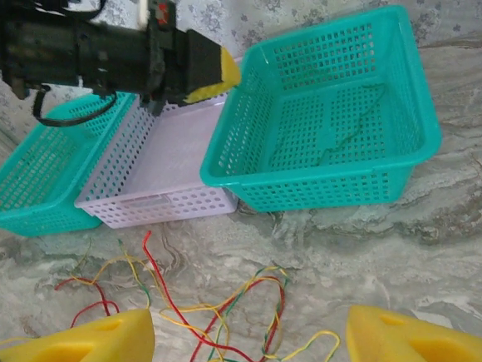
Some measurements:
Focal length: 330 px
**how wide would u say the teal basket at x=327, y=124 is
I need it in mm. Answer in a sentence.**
The estimated width of the teal basket at x=327, y=124 is 263 mm.

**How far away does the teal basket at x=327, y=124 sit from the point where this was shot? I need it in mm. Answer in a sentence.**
The teal basket at x=327, y=124 lies at roughly 530 mm from the camera.

